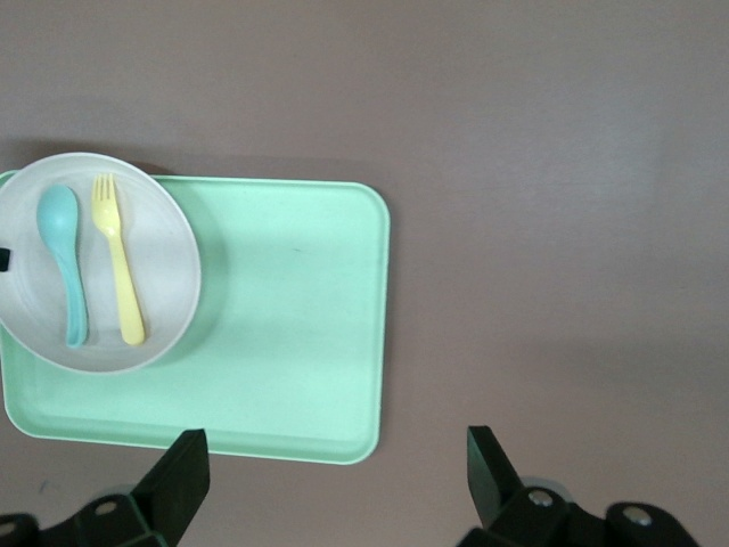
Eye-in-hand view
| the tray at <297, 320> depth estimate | 16 inches |
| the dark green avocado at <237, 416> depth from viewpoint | can't see any dark green avocado |
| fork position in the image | <120, 275> |
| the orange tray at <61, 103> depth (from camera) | not found |
